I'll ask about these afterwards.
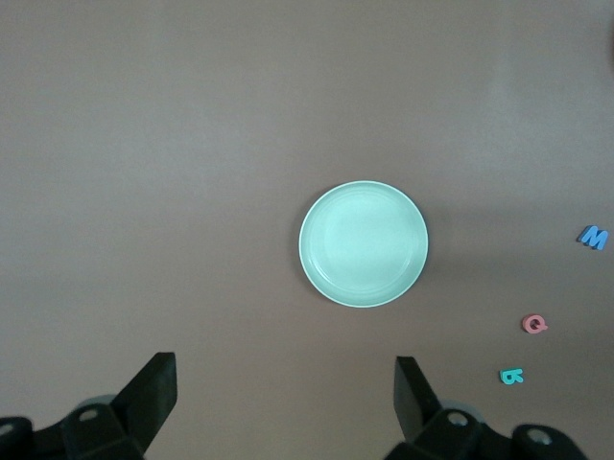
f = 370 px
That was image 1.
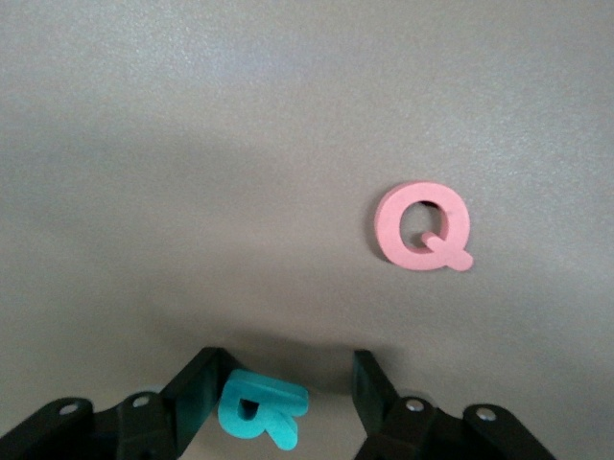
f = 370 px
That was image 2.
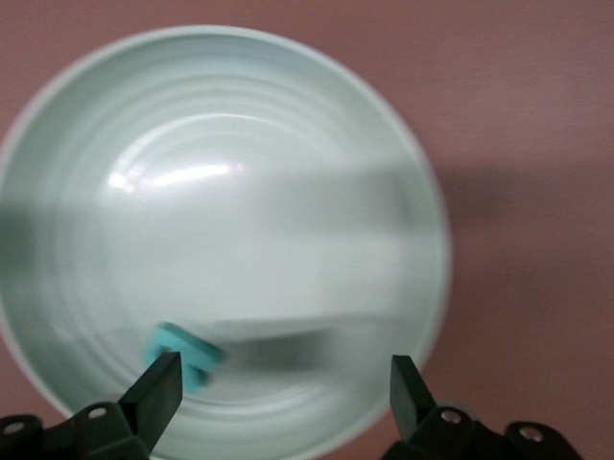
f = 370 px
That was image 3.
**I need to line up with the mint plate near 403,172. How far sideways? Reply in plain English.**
Around 0.050 m right.

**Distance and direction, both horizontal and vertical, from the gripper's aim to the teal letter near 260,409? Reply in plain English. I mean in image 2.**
The offset is 0.009 m left and 0.004 m down.

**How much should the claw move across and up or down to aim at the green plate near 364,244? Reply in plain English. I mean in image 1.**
Shift it 0.096 m right and 0.007 m up.

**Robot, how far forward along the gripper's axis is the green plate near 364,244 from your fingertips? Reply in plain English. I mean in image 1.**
About 0.434 m along the axis.

